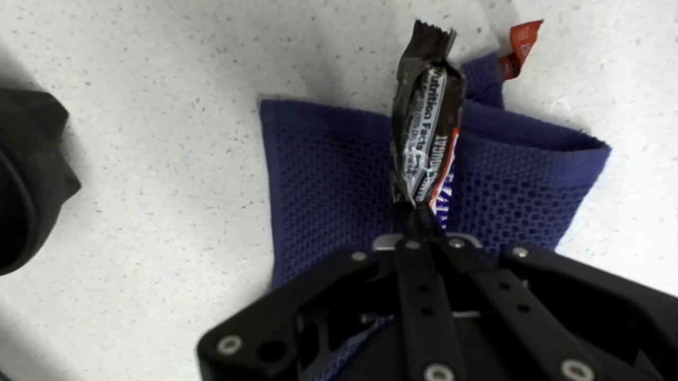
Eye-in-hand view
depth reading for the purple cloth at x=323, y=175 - 23 cm
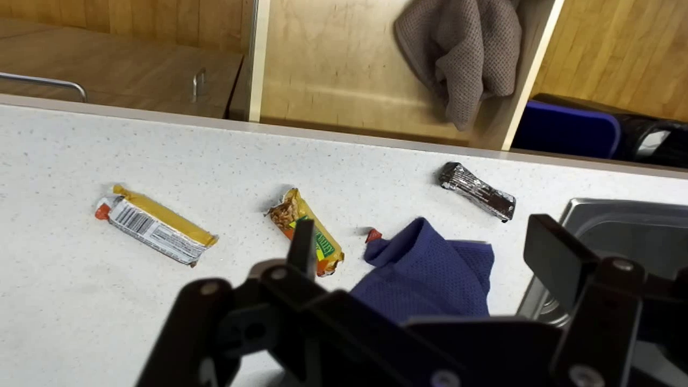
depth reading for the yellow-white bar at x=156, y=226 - 42 cm
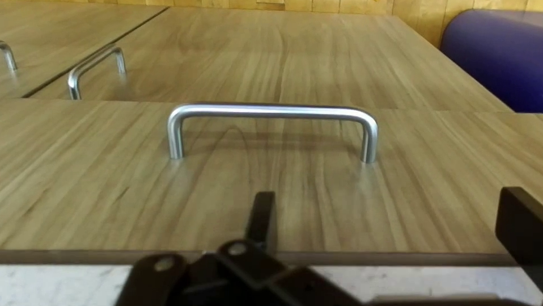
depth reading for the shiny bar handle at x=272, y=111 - 21 cm
